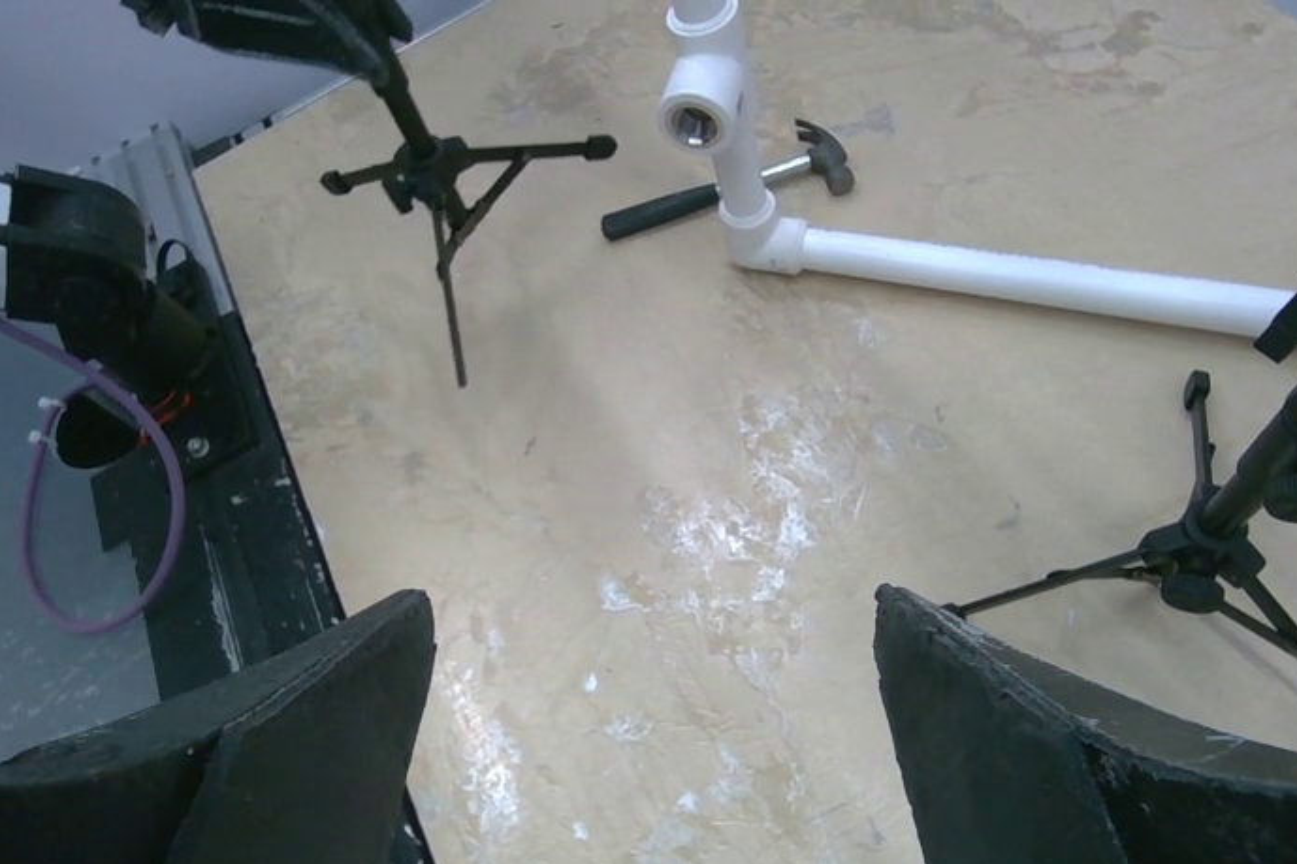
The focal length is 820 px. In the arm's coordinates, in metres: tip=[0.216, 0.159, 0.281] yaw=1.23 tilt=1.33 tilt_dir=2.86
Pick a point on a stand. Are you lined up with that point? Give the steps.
Stand: pixel (1196, 550)
Going straight down, the gripper lands at: (777, 796)
Offset right in the image ≈ 0.180 m
Offset up in the image ≈ 0.080 m
Image right, in the arm's axes = (cos(yaw), sin(yaw)) = (cos(1.23), sin(1.23)) = (0.334, 0.942)
Image up, in the arm's axes = (-sin(yaw), cos(yaw)) = (-0.942, 0.334)
Move = offset right × image right + offset up × image up = 0.180 × (0.334, 0.942) + 0.080 × (-0.942, 0.334) = (-0.015, 0.196) m
Target = tip + move = (0.216, 0.159) + (-0.015, 0.196) = (0.201, 0.355) m
Distance to move = √((-0.015)² + 0.196²) = 0.197 m
Lined up (within 0.02 m)? 0.197 ≥ 0.02, so no
